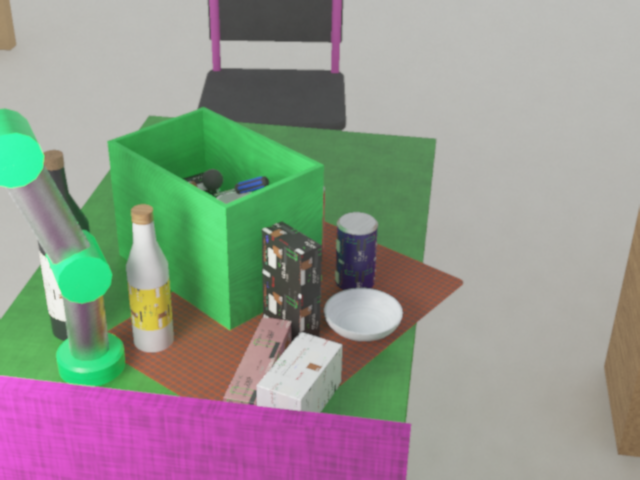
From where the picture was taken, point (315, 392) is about 4.3 ft away.
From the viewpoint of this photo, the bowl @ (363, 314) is 5.0 ft away.
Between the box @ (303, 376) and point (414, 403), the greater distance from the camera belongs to point (414, 403).
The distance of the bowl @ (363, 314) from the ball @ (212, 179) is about 1.1 ft.
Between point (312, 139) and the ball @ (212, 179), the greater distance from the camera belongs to point (312, 139).
